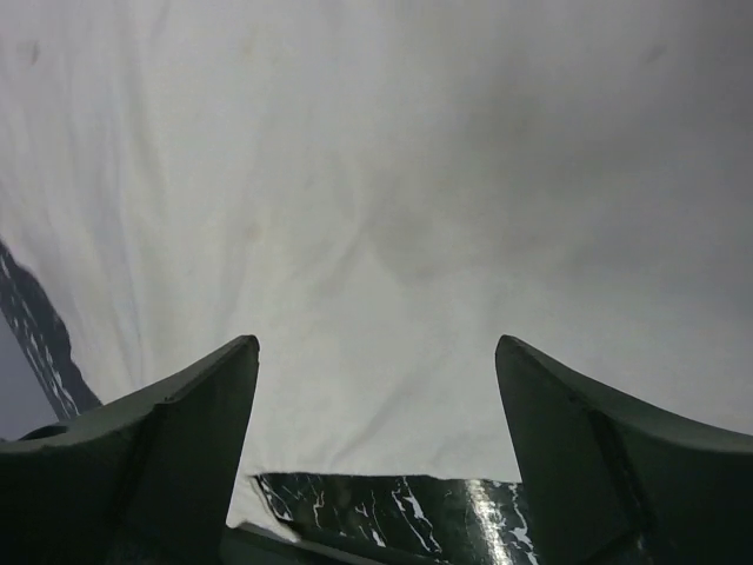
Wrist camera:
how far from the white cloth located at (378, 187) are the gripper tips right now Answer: The fingertips are 0.083 m from the white cloth.
